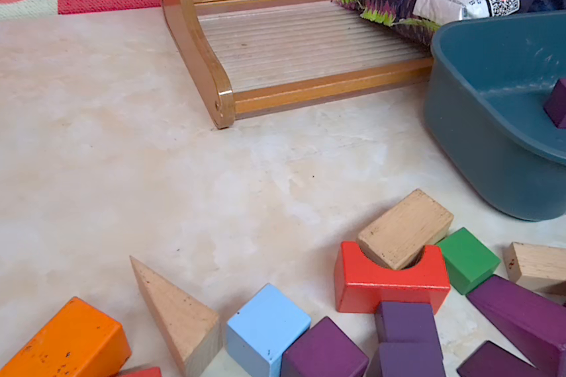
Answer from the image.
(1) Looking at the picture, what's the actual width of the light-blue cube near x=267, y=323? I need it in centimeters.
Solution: 3.8 centimeters
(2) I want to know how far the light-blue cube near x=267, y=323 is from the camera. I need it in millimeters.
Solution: 211 millimeters
